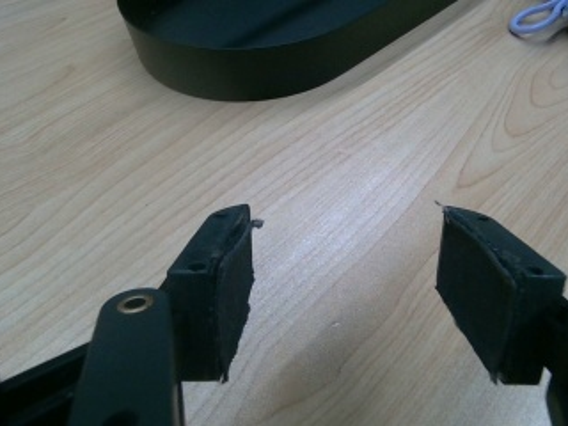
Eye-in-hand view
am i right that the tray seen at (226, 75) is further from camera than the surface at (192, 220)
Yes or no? Yes.
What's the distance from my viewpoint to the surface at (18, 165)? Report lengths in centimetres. 19.1 cm from the camera.
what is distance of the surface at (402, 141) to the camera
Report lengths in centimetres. Its depth is about 18.4 cm.
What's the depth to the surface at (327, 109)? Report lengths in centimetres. The depth is 20.2 cm.
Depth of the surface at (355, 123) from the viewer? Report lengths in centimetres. 19.4 cm or so.
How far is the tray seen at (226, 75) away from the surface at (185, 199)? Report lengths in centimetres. 7.1 cm or so.
